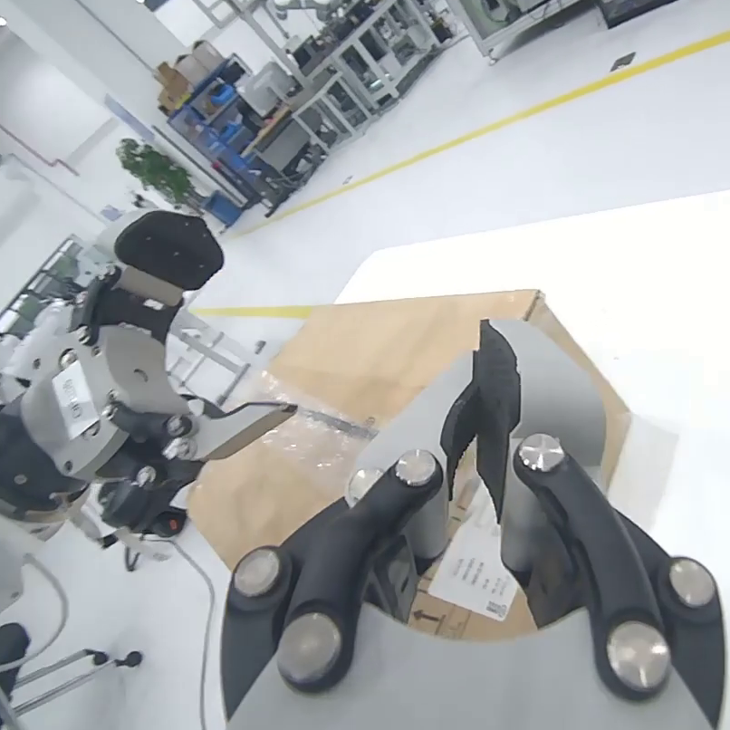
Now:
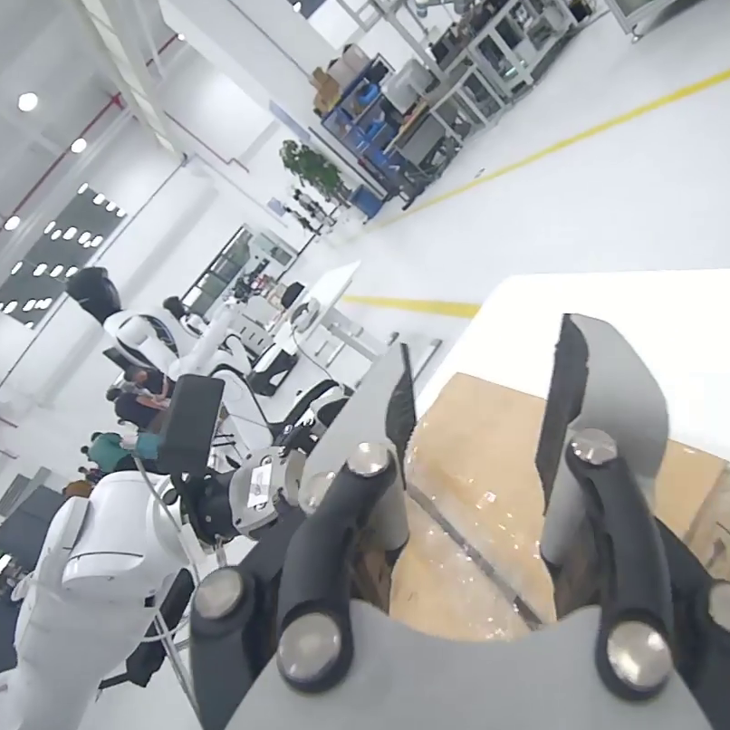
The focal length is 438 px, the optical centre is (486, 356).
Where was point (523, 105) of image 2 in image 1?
[390, 117]
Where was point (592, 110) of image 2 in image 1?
[456, 123]
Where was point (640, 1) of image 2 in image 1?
[495, 26]
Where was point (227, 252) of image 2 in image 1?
[50, 268]
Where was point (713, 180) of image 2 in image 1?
[562, 184]
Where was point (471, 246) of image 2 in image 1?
[340, 251]
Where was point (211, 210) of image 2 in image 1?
[29, 218]
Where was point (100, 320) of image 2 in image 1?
out of view
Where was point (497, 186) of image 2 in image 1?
[366, 192]
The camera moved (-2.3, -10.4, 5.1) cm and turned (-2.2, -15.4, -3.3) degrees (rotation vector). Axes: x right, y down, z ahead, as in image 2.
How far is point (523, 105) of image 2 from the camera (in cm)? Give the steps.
Same point in image 1: (390, 117)
Lens distortion: small
Without the rotation = (390, 117) rotated by (2.2, 15.4, 3.3) degrees = (523, 97)
Disparity in y = 97 - 105 = -8 px, too small to triangulate
Estimated depth: about 429.5 cm
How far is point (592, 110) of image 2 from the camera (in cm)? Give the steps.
Same point in image 1: (456, 123)
Lens distortion: too large to triangulate
Estimated depth: about 291.1 cm
